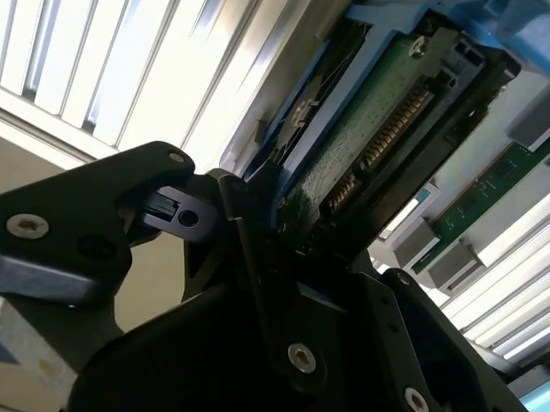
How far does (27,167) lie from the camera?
0.267 m

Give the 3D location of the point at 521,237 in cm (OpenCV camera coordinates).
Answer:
(18.7, 2.4, 26.4)

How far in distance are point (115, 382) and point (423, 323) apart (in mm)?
84

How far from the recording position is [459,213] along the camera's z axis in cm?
24.7

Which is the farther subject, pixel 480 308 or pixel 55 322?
pixel 480 308

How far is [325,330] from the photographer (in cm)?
8.5

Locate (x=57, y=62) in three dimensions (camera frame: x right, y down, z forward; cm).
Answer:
(-14.2, -9.4, 22.7)

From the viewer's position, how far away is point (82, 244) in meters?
0.071

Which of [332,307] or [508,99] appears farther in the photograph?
[508,99]

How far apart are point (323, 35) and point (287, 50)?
2.7cm

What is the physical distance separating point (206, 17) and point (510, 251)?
277 mm

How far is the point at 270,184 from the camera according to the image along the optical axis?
14.0 cm

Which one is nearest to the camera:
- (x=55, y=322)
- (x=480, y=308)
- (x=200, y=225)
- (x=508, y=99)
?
(x=55, y=322)

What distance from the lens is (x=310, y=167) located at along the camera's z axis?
126 millimetres

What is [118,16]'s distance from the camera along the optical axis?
209mm

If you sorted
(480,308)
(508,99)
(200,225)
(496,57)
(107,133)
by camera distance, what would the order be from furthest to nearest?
(480,308), (107,133), (508,99), (200,225), (496,57)

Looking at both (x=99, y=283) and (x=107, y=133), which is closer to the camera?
(x=99, y=283)

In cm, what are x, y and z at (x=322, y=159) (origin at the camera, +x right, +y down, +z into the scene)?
(1.6, -1.6, 12.0)

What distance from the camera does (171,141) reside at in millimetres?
251

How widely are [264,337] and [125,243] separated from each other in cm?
3.6

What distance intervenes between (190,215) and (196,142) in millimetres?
151

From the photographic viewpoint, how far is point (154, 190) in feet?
0.328

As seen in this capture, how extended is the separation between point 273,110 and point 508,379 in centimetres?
35.7
